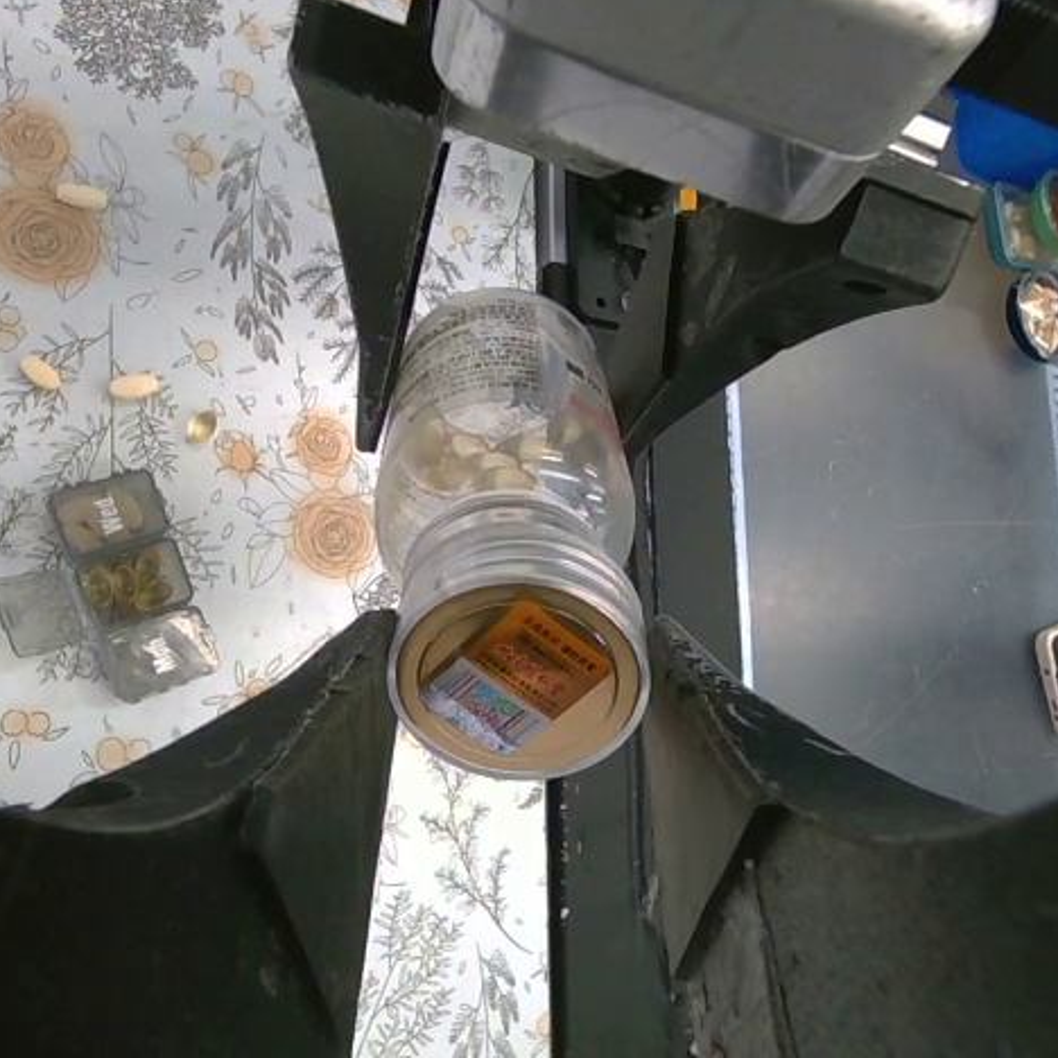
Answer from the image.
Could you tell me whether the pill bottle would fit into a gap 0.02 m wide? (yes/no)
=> no
